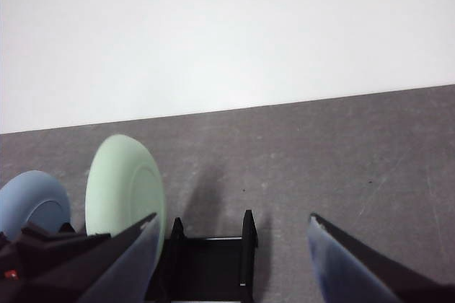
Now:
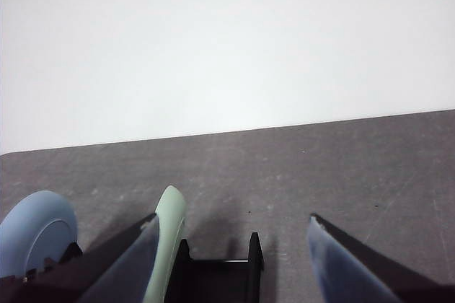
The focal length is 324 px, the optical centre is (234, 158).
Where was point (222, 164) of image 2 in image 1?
[216, 143]
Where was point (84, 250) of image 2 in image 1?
[77, 230]
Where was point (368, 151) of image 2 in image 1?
[363, 128]
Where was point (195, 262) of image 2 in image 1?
[189, 240]
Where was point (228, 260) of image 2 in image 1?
[222, 237]
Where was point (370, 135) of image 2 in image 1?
[365, 112]
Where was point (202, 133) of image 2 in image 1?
[195, 112]
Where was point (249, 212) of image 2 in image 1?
[244, 190]
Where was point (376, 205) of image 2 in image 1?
[370, 181]
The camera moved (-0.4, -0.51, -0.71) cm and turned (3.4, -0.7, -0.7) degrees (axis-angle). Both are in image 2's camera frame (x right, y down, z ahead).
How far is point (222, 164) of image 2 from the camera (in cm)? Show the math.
Same point in image 1: (216, 143)
Lens distortion: small
With the camera's turn undone = (216, 143) rotated by (-3.4, 0.7, 0.7) degrees = (220, 162)
Parallax in x = 220 - 222 = -2 px, too small to triangulate
Depth by eye: about 75.7 cm
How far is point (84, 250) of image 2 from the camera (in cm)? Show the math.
Same point in image 1: (77, 230)
Lens distortion: small
With the camera's turn undone = (77, 230) rotated by (-3.4, 0.7, 0.7) degrees = (79, 248)
Parallax in x = 79 - 84 = -5 px, too small to triangulate
Depth by eye: about 61.8 cm
